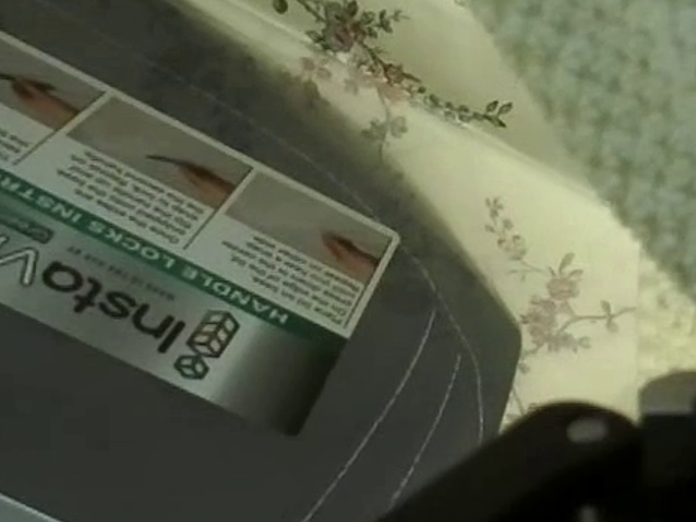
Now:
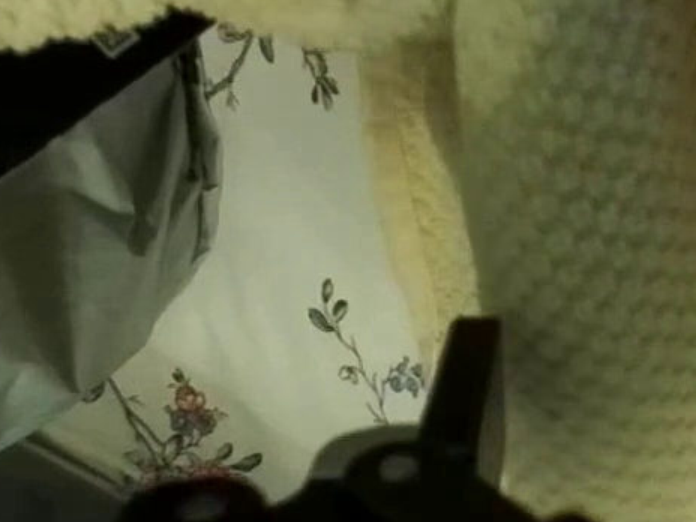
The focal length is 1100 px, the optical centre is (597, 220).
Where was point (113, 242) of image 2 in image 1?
out of view
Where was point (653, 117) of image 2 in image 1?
out of view
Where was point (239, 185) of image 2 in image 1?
out of view
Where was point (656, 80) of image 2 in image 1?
out of view
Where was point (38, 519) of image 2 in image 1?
out of view
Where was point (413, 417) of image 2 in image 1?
out of view
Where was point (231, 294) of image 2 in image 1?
out of view
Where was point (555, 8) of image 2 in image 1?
out of view
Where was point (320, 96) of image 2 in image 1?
out of view
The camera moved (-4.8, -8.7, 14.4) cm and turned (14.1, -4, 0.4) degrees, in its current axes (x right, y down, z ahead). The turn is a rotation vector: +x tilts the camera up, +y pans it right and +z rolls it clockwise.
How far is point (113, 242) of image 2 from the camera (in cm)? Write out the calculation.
Same point in image 1: out of view, so can't triangulate
Estimated depth: about 23.3 cm
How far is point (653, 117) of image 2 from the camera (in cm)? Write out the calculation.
Same point in image 1: out of view, so can't triangulate
Estimated depth: about 14.7 cm
